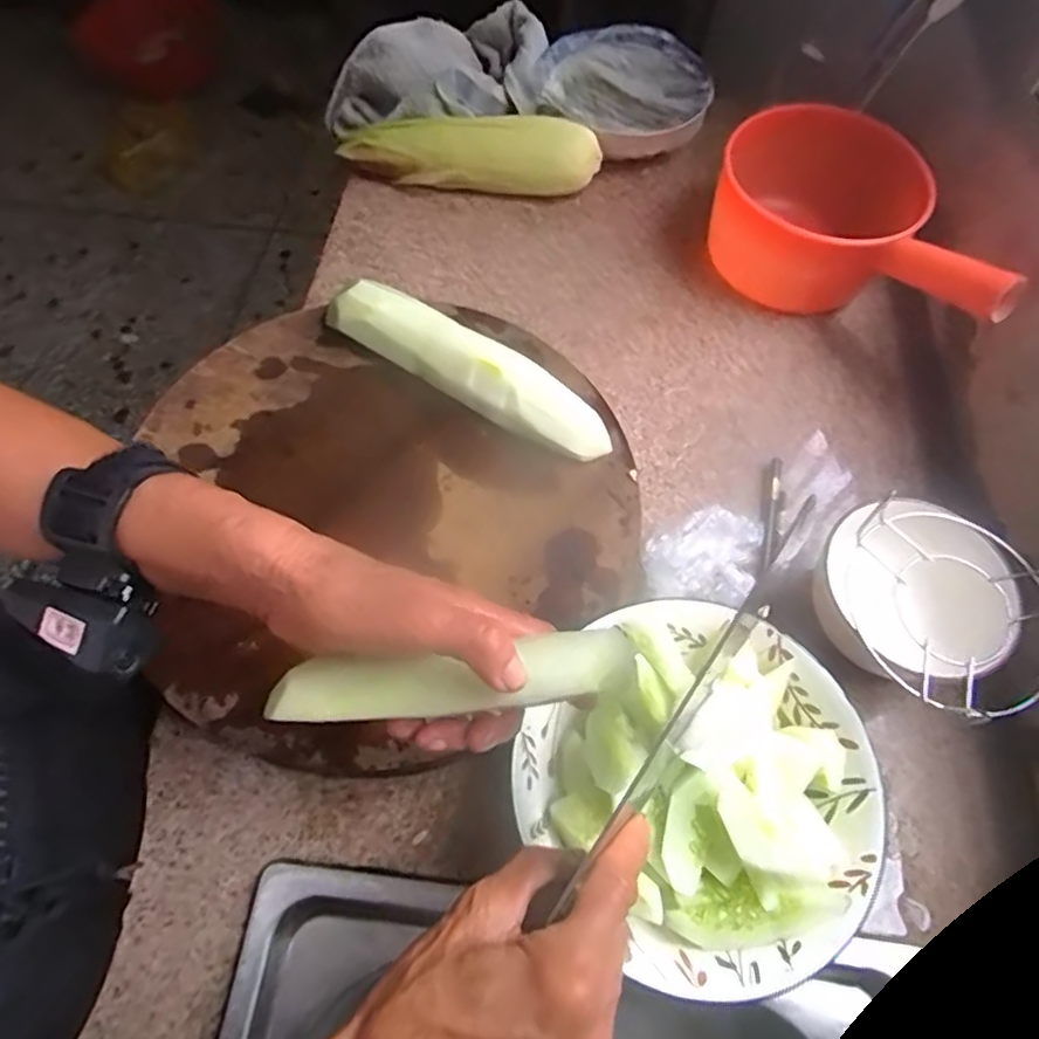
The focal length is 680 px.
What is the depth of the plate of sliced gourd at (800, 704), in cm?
38.0
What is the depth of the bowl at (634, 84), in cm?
69.8
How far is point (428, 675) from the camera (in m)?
0.283
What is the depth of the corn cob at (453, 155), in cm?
65.5
